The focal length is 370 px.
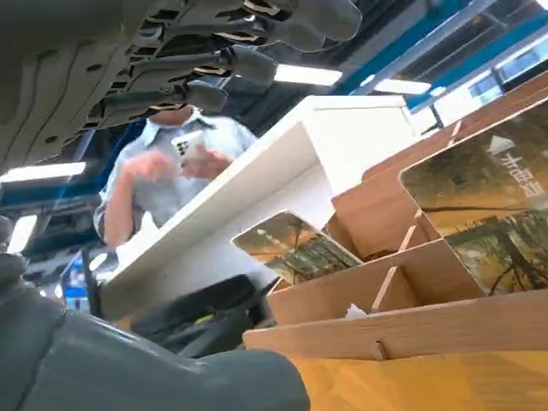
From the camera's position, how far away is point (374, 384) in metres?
0.137

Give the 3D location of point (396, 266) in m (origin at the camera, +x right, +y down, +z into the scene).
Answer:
(0.048, 0.024, 0.145)

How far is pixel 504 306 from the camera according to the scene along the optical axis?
0.095 m

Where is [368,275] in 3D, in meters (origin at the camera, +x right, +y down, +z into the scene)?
(0.041, 0.030, 0.160)

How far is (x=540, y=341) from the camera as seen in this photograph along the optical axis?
90 millimetres

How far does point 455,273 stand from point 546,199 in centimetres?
5.5

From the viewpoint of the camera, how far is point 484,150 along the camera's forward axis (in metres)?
0.084

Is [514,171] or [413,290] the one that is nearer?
[514,171]

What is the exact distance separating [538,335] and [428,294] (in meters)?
0.050

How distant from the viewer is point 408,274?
143mm

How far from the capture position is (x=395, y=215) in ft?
0.813

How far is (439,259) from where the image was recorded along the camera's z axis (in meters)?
0.133

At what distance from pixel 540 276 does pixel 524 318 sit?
0.038 feet

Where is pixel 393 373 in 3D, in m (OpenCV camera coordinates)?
(0.042, 0.060, 0.129)

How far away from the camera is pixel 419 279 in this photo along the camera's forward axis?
0.141m

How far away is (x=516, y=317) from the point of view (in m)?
0.093

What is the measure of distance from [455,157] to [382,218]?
6.77 inches
